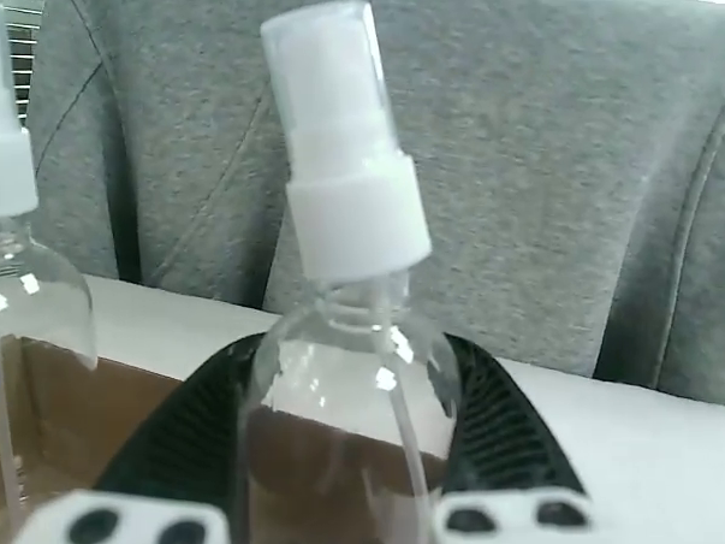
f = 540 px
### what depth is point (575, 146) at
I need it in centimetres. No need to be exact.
The depth is 25 centimetres.

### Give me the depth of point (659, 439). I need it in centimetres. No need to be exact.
24 centimetres, roughly.

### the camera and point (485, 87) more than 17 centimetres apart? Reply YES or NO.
YES

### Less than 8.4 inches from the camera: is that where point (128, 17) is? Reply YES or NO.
NO

